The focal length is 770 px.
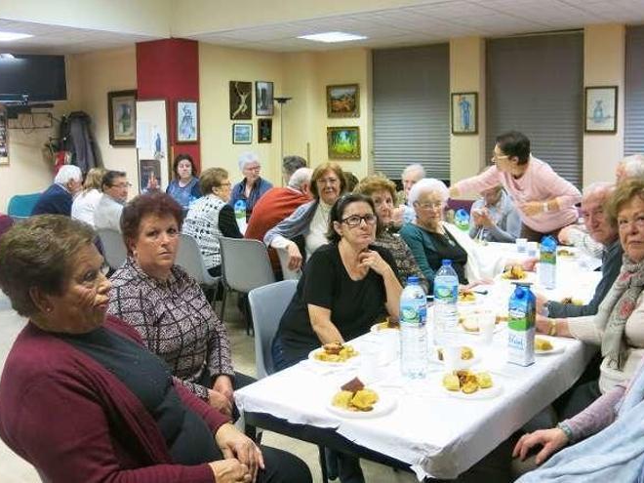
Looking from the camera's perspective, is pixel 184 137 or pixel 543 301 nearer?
pixel 543 301

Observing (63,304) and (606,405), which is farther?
(606,405)

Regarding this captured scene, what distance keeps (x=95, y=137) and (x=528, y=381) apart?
8.36 meters

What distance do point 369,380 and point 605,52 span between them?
246 inches

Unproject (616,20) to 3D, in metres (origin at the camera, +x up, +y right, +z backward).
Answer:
(2.10, 2.79, -7.20)

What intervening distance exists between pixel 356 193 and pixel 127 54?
22.0 ft

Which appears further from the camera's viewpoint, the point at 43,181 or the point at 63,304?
the point at 43,181

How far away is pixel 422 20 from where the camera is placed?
23.7ft

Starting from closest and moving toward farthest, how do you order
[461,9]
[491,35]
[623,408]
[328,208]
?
[623,408], [328,208], [461,9], [491,35]

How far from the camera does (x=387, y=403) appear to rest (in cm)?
216

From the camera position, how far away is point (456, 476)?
6.47 ft

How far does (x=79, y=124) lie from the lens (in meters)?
9.63

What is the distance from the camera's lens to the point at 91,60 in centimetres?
965

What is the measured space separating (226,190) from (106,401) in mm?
3917

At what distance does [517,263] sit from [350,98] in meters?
5.77

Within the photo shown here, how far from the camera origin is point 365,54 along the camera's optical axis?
9.38m

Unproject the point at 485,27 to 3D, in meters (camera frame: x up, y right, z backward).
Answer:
(2.17, 1.66, -7.74)

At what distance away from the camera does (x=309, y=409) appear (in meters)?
2.19

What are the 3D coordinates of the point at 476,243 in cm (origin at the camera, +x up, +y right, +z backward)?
(-1, 99, -487)

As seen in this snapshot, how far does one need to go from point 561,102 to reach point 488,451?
6650 mm

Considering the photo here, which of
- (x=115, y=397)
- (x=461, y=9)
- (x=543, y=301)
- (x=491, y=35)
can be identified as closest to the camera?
(x=115, y=397)

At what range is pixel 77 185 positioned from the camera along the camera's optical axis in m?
7.09

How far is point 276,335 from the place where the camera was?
3.13 m
